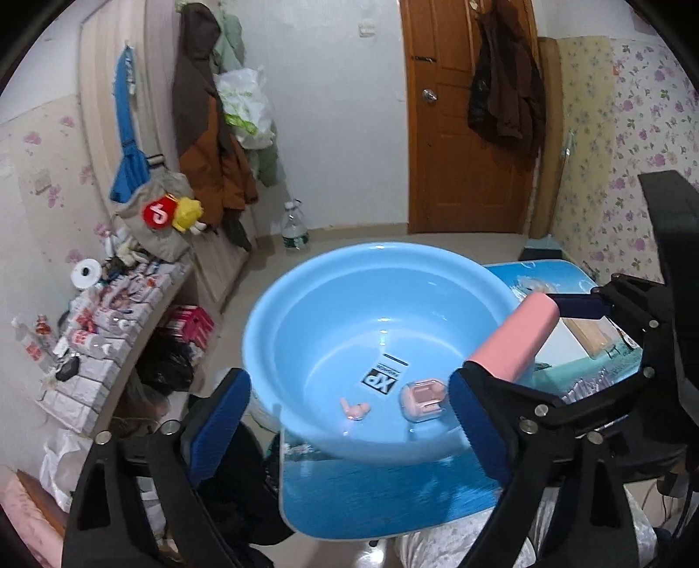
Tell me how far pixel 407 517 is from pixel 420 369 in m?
0.163

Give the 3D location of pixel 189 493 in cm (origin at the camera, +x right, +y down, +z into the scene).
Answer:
(-4.2, 5.2, 4.7)

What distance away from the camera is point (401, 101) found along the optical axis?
117.0cm

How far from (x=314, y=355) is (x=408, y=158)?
56.94 inches

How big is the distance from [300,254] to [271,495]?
4.413ft

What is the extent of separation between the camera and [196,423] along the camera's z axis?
0.076 metres

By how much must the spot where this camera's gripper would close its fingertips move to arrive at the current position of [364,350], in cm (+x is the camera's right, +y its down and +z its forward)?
(1.8, 3.0, 18.4)

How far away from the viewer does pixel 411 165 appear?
140.8 centimetres

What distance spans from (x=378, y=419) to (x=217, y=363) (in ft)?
3.153

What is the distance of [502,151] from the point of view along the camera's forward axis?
1.300 m

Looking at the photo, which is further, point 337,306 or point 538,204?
point 538,204

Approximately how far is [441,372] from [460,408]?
0.648ft

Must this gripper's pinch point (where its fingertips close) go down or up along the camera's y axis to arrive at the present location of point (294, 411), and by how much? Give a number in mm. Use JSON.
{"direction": "down", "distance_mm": 44}

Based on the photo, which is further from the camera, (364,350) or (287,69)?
(287,69)

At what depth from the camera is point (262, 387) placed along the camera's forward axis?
178 mm

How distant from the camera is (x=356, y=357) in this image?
308 millimetres

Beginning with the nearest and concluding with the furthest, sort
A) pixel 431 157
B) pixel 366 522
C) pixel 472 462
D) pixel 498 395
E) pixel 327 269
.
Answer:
pixel 498 395, pixel 366 522, pixel 472 462, pixel 327 269, pixel 431 157

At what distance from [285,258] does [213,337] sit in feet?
2.262

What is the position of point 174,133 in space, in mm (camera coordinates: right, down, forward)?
(-607, -565, 665)

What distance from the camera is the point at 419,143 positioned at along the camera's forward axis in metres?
1.322

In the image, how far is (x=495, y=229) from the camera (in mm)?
1654

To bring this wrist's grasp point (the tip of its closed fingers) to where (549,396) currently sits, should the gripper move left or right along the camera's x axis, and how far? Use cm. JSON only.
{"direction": "right", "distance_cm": 9.7}

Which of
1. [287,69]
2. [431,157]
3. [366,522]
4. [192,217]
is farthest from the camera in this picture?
[431,157]

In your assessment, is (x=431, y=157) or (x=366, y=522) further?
(x=431, y=157)

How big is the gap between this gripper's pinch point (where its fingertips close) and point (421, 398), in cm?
14.1

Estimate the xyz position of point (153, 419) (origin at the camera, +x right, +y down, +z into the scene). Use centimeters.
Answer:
(-70.9, 45.0, 70.9)

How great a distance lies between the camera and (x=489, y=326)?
0.810 feet
